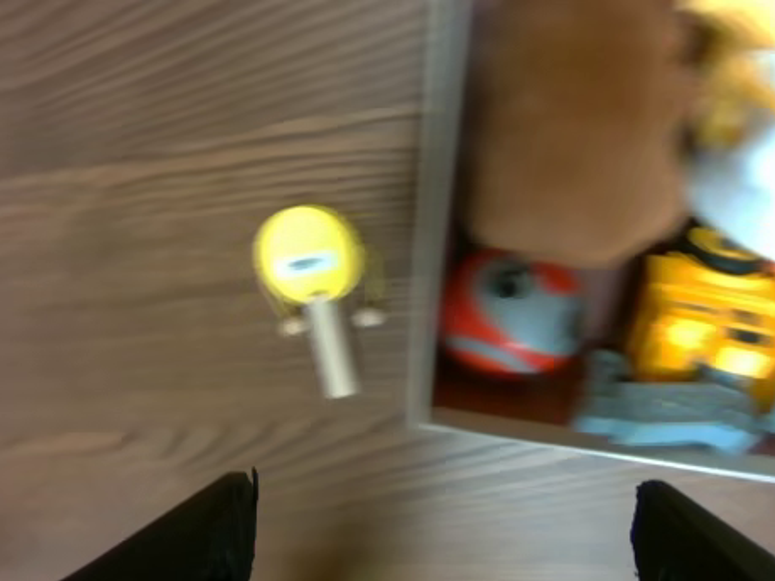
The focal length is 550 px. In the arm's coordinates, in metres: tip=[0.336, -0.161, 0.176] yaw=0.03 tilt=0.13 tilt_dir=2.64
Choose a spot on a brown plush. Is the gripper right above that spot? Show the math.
Brown plush: at (583, 83)
Going straight down, the gripper lands at: (482, 273)
Offset right in the picture ~ 0.029 m
Offset up in the picture ~ 0.067 m
Picture right, in the arm's axes = (cos(yaw), sin(yaw)) = (cos(0.03), sin(0.03)) = (1.000, 0.030)
Picture up, in the arm's axes = (-sin(yaw), cos(yaw)) = (-0.030, 1.000)
Move = offset right * picture right + offset up * picture up = 0.029 * (1.000, 0.030) + 0.067 * (-0.030, 1.000) = (0.027, 0.068) m
Goal = tip + move = (0.336, -0.161) + (0.027, 0.068) = (0.363, -0.093) m
Distance to move = sqrt(0.027**2 + 0.068**2) = 0.073 m
Lined up (within 0.02 m)? 0.073 >= 0.02, so no
